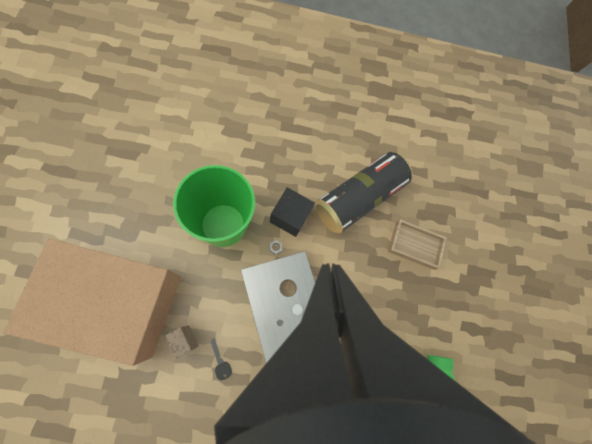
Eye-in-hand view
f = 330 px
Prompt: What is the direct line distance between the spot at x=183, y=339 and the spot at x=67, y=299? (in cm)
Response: 12 centimetres

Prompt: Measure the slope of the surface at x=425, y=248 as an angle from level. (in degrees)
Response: 0 deg

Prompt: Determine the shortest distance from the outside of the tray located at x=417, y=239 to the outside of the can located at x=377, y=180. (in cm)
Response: 3 centimetres

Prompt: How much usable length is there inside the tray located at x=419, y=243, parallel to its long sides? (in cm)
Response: 6 centimetres

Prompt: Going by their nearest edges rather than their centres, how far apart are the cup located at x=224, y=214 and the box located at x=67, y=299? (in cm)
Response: 5 centimetres

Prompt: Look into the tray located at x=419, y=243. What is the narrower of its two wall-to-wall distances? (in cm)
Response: 4 centimetres

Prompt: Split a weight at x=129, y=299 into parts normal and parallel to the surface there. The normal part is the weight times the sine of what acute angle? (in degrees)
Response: 90 deg

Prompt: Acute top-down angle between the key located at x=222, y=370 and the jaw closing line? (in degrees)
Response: 66 deg

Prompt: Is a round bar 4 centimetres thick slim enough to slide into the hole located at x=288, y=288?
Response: Nope

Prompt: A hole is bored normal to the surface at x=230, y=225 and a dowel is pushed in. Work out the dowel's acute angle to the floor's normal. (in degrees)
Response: 0 deg

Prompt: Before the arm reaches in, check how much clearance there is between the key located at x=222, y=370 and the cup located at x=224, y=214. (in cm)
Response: 11 centimetres

